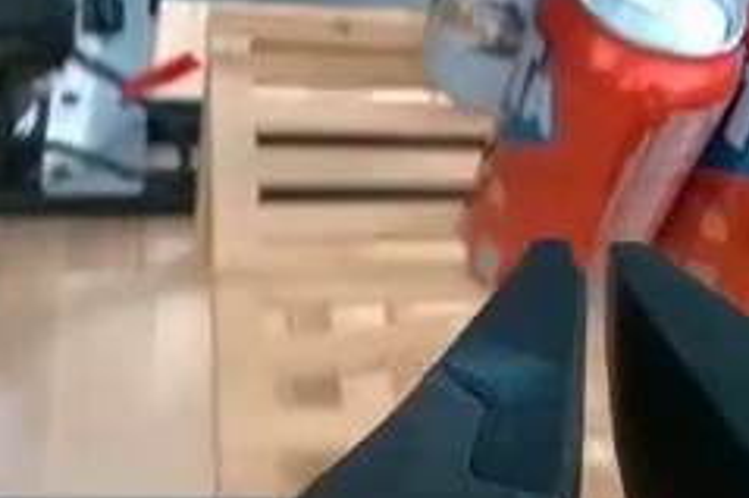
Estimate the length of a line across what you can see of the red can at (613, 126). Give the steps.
Physical size ≈ 5.9 cm
Opposite edges: (509, 85), (693, 157)
Size in the image = sqrt((693 - 509)^2 + (157 - 85)^2) = 198 px
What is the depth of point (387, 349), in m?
0.33
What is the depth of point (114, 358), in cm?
48.3
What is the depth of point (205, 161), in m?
0.39
